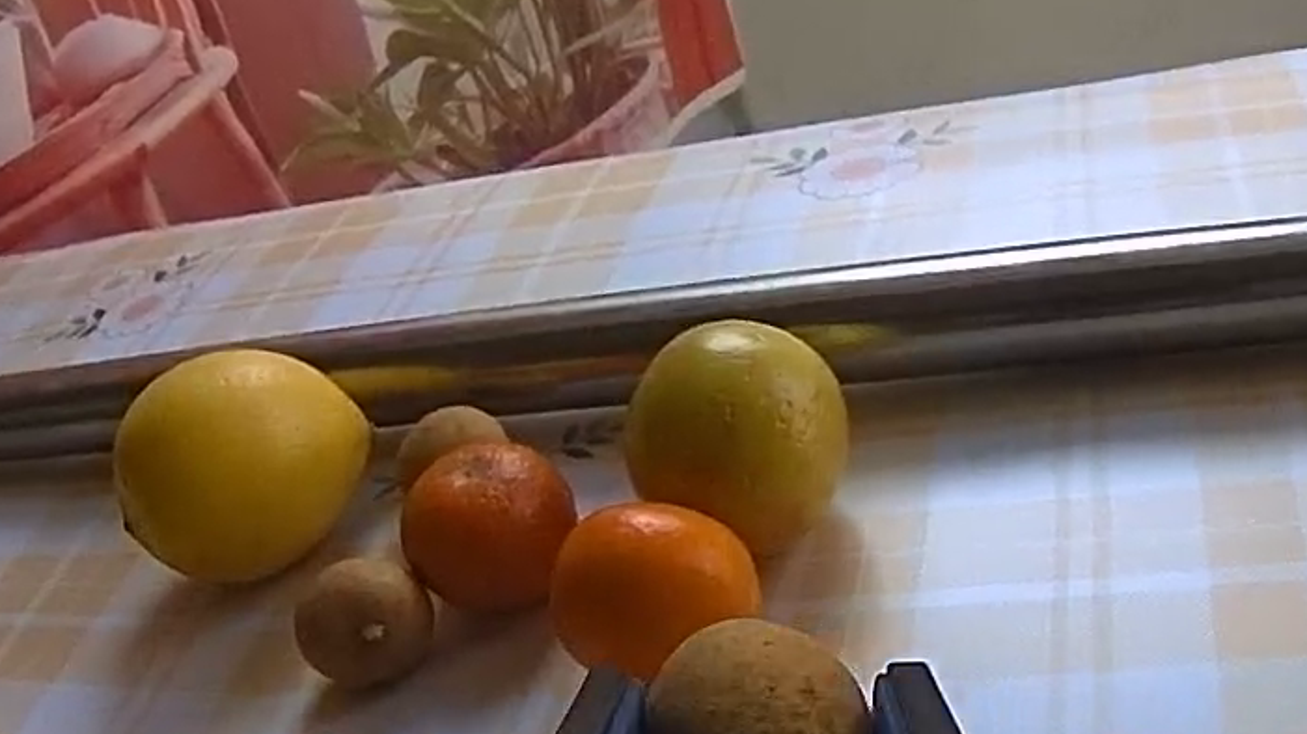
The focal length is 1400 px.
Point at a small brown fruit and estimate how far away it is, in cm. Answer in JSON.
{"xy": [360, 625], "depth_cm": 26.9}
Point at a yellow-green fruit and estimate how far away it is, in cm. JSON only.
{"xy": [237, 449], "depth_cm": 29.9}
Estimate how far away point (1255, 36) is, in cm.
134.6
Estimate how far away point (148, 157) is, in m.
0.874
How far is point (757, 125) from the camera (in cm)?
146.4
